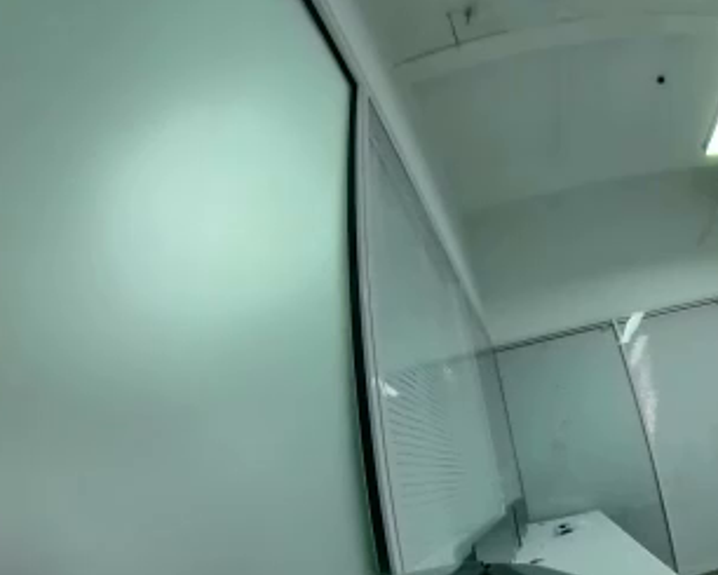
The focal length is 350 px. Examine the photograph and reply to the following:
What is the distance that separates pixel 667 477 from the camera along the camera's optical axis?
65.49 inches

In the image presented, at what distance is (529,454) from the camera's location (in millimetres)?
2282

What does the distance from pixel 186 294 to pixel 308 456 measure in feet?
0.786

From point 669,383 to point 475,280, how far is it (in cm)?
189.3

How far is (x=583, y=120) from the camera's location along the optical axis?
252.2 cm

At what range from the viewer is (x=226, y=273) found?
0.427 m

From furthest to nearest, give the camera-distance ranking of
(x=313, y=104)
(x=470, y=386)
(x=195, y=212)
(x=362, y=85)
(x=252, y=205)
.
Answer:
(x=470, y=386) → (x=362, y=85) → (x=313, y=104) → (x=252, y=205) → (x=195, y=212)

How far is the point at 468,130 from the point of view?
2739 mm

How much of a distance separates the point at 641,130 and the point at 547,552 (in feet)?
11.078

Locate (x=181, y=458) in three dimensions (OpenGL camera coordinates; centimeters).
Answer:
(-15.9, -13.3, -28.2)

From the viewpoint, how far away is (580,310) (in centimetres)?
263.3

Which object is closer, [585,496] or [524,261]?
[585,496]

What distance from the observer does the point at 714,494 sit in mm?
1410

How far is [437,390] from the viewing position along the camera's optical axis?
1.018 meters

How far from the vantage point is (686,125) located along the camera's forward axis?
7.550 ft

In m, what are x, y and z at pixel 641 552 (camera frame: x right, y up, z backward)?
(0.970, -0.915, -0.740)

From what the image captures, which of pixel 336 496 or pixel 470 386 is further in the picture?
pixel 470 386

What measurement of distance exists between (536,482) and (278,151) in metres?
2.675

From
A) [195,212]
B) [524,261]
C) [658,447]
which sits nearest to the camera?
[195,212]

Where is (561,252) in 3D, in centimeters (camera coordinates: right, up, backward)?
(180.9, 41.3, -296.8)

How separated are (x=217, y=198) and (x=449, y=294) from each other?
1.319m

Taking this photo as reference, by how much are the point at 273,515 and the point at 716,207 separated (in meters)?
4.294

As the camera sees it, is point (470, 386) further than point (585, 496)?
No
